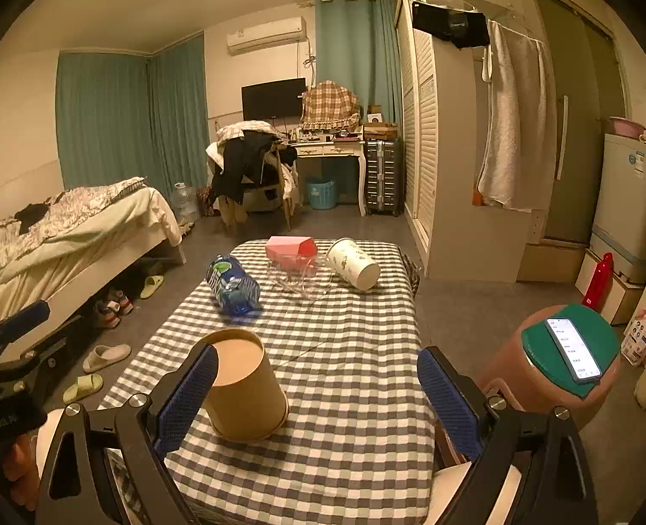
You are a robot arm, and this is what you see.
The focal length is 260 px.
Prompt: Please tell me the depth of the spot at (525, 303) as seen from the camera. Tell me briefly.
Response: The distance from the camera to the spot at (525, 303) is 112.5 cm.

Prompt: Distance of the spot at (128, 163) from the lens? Tell me briefly.
Response: The spot at (128, 163) appears at a camera distance of 254.8 cm.

Prompt: The spot at (358, 457) is less than 15 cm from camera, true? Reply YES or NO.
Response: NO

Prompt: depth from camera for the spot at (195, 262)
Tell me briefly.
Response: Relative to the camera, the spot at (195, 262) sits at a depth of 177.3 cm.

